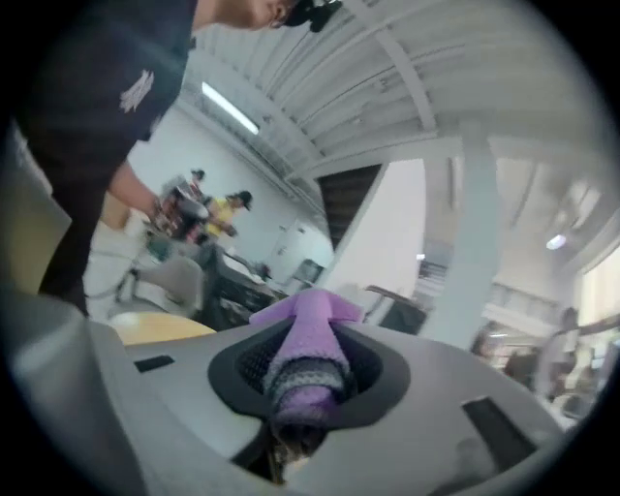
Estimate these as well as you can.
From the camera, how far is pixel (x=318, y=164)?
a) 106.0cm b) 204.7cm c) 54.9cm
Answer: b)
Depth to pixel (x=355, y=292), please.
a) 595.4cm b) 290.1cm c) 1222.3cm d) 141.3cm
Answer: d)
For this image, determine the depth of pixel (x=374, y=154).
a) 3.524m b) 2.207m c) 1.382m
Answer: c)
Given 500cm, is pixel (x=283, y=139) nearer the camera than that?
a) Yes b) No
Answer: a)
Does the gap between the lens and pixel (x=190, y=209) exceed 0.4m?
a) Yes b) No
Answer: b)
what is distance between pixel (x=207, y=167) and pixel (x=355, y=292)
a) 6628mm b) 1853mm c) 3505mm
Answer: c)
